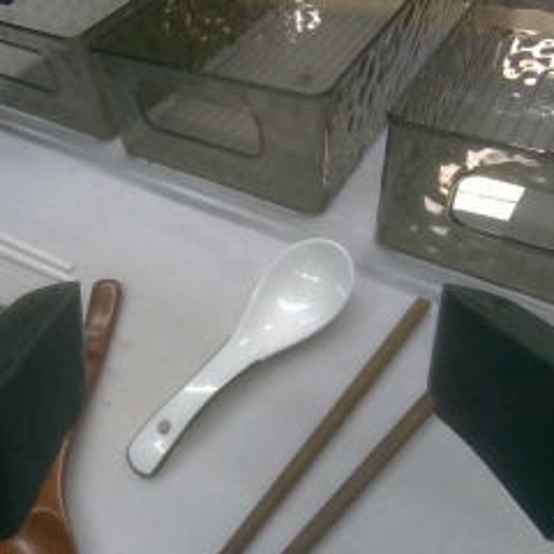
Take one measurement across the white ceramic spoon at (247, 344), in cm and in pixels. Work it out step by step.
Real span: about 14.0 cm
Edge pixels: (130, 462), (342, 250)
Span in pixels = sqrt((342 - 130)^2 + (462 - 250)^2) = 300 px
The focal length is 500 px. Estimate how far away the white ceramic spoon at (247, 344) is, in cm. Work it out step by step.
Distance = focal length * real span / span in pixels = 500 * 14.0 / 300 = 23.3 cm
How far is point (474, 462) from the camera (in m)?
0.192
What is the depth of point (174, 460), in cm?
20.9
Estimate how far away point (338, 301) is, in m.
0.241
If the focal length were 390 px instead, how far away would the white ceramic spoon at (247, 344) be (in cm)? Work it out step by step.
Distance = focal length * real span / span in pixels = 390 * 14.0 / 300 = 18.2 cm
